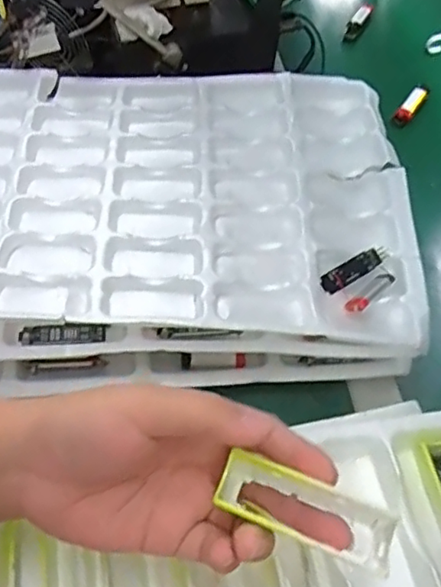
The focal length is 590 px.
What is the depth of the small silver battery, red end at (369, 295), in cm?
48.4
